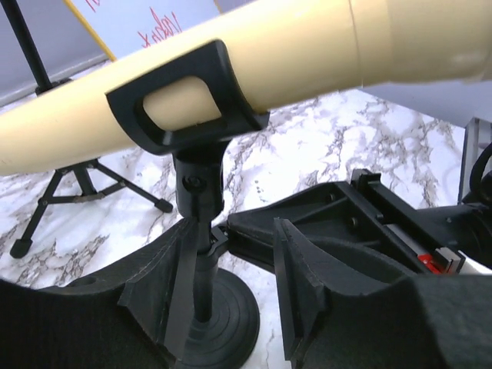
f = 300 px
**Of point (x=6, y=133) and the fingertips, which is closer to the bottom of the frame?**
the fingertips

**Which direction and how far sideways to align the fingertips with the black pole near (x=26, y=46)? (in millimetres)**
169 millimetres left

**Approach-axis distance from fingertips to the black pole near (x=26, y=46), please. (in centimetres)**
16 centimetres

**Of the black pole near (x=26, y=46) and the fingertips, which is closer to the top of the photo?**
the black pole near (x=26, y=46)

